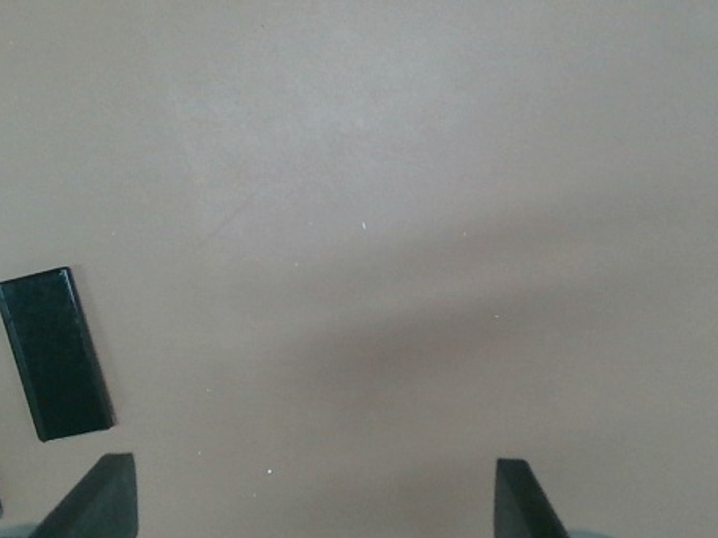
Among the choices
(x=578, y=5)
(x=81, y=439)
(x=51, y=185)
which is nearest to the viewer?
(x=578, y=5)

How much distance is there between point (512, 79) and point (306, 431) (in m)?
0.365

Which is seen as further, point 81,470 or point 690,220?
point 81,470

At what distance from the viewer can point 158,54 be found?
0.523 m

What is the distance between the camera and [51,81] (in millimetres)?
531

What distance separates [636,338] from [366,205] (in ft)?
0.886

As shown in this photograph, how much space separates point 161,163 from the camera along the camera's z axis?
1.767 ft

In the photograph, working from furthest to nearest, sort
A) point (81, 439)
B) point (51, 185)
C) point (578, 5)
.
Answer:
point (81, 439)
point (51, 185)
point (578, 5)

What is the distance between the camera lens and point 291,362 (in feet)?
1.847

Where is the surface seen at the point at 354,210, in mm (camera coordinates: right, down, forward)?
(-4, -52, 539)

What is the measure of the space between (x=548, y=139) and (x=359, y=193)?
17.0 cm

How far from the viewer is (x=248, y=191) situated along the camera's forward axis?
1.770 ft

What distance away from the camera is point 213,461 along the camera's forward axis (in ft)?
1.910

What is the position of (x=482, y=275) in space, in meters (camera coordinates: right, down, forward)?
(0.109, 0.005, 0.543)

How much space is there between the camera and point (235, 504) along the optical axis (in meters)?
0.588

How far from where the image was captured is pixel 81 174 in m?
0.543

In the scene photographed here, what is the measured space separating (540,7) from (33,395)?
57.5 cm

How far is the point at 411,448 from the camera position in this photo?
57.2cm

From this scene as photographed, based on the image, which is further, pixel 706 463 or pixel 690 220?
pixel 706 463

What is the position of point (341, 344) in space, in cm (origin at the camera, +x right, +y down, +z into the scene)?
(-1.6, 6.8, 55.8)

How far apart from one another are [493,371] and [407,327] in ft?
0.288

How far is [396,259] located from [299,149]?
0.426 feet
